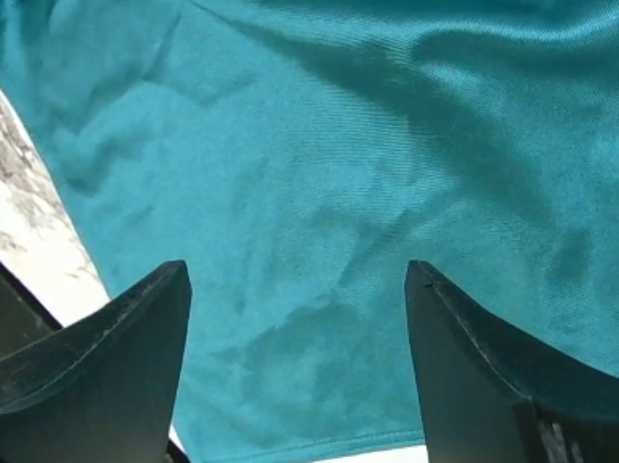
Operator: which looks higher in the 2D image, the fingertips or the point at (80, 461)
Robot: the fingertips
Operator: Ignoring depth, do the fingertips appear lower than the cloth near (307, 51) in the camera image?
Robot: yes
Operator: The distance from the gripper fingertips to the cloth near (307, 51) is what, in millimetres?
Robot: 106 millimetres
